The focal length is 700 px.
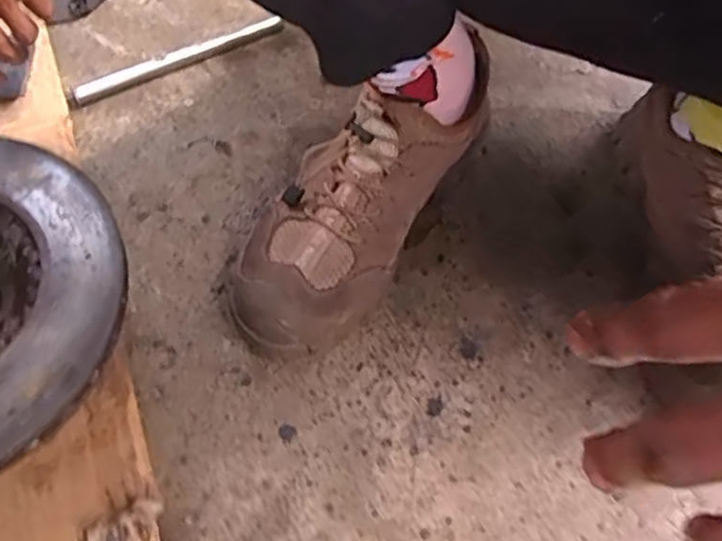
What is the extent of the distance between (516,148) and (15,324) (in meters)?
0.424

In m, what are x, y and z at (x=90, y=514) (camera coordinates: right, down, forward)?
(-0.166, 0.149, 0.421)

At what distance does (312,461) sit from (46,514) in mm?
168

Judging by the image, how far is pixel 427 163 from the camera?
19.37 inches

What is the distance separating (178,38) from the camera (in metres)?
0.639

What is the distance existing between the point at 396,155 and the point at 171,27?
0.314 m

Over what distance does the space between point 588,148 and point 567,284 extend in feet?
0.469

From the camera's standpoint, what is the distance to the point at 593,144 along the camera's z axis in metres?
0.620

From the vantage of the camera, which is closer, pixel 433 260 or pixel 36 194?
pixel 36 194

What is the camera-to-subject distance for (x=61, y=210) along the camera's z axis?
17.17 inches

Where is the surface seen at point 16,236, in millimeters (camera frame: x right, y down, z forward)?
(-228, -22, 434)

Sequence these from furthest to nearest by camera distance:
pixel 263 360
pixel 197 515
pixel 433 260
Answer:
pixel 433 260 → pixel 263 360 → pixel 197 515

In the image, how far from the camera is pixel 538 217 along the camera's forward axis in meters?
0.580

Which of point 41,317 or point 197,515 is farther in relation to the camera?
point 197,515

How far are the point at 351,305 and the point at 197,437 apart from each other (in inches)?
5.37

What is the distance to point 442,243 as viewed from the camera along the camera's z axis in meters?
0.556

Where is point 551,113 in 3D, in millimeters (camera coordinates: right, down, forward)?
(164, -140, 633)

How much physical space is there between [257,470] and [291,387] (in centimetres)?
6.0

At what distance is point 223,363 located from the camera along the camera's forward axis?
0.493m

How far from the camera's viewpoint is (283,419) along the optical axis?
477 millimetres

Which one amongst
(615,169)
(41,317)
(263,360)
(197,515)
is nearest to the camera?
(41,317)

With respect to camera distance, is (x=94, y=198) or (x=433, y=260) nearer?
(x=94, y=198)

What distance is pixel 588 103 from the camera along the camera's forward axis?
0.644 metres
